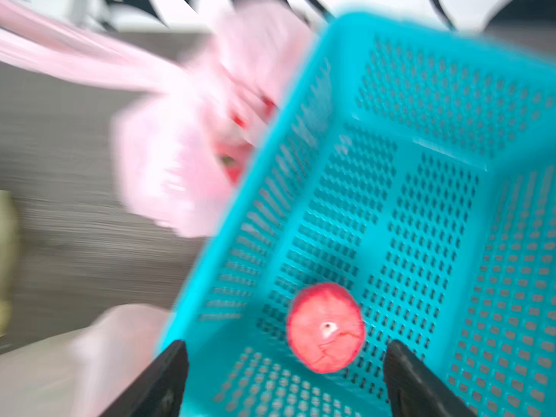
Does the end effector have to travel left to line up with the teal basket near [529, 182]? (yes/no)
no
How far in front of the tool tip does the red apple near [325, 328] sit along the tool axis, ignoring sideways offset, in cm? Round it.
Looks like 9 centimetres.
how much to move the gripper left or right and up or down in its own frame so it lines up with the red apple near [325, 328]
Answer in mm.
To center the red apple near [325, 328] on the tool axis, the gripper moves 25 millimetres right and 96 millimetres down.
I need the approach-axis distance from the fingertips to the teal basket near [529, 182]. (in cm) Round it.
That'd be 18 centimetres.
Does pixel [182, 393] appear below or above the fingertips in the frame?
Pixel [182, 393] appears below the fingertips in the frame.
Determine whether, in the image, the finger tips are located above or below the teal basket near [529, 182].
In the image, the finger tips are below the teal basket near [529, 182].
